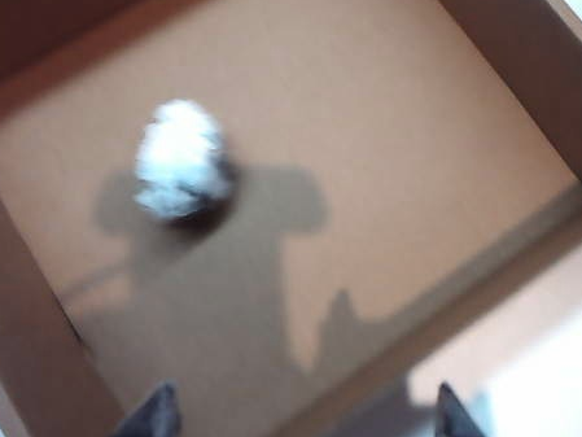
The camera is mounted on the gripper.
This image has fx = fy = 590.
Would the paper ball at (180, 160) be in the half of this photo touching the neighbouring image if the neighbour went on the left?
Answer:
Yes.
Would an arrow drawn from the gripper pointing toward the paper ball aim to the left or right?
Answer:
Left.
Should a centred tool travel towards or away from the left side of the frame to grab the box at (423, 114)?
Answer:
Away from.
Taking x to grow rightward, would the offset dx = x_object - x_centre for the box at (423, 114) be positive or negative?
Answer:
Positive.
